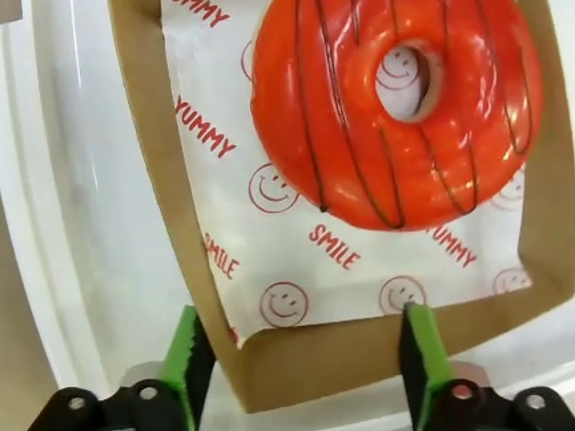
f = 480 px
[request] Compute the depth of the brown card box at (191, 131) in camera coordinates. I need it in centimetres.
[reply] about 15.2 cm
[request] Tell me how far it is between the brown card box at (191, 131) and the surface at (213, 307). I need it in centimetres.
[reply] about 5.7 cm
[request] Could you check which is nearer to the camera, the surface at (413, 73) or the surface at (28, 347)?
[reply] the surface at (413, 73)
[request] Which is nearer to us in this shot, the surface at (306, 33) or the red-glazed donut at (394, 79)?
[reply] the surface at (306, 33)
